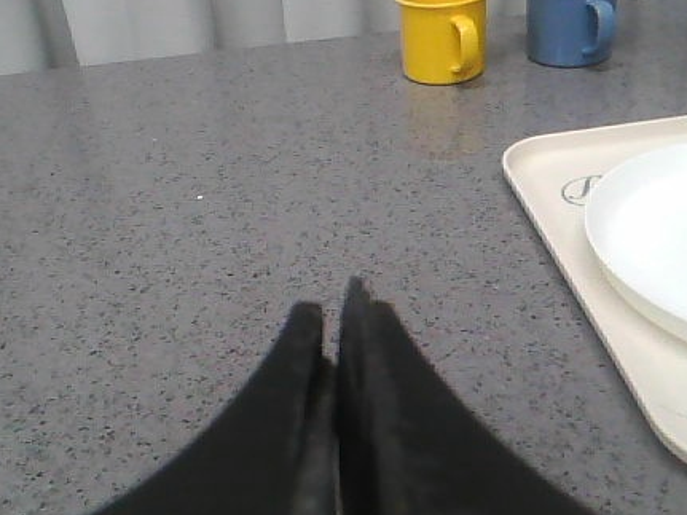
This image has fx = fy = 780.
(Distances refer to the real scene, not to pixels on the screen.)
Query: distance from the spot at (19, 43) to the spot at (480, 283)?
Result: Approx. 20.9 inches.
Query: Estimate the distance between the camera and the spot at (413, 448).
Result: Approx. 3.1 inches.
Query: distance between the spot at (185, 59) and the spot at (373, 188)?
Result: Approx. 12.7 inches.
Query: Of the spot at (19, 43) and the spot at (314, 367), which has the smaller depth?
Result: The spot at (314, 367).
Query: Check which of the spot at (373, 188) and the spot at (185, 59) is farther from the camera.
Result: The spot at (185, 59).
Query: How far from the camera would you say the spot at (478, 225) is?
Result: Approx. 17.3 inches.
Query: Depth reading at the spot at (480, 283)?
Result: Approx. 15.6 inches.
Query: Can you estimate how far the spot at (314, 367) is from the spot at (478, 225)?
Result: Approx. 13.8 inches.
